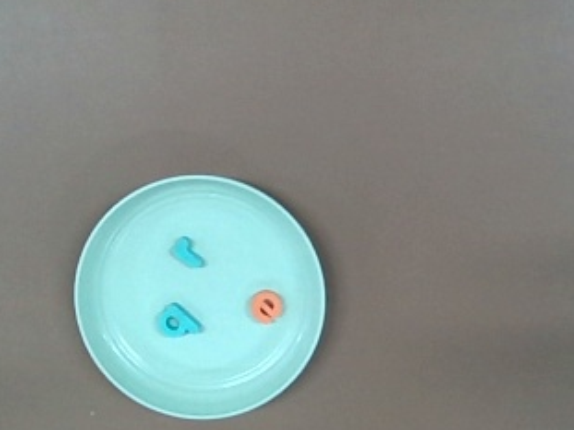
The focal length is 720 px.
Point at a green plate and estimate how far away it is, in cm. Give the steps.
Position in the image: (218, 371)
Endpoints: (74, 297), (323, 297)
Size in pixels = 323 - 74 = 249 px
Physical size ~ 19.8 cm
Depth = focal length * physical size / size in pixels = 720 * 19.8 / 249 = 57.3 cm
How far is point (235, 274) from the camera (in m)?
0.581
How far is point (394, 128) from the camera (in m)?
0.567
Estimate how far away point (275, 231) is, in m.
0.571
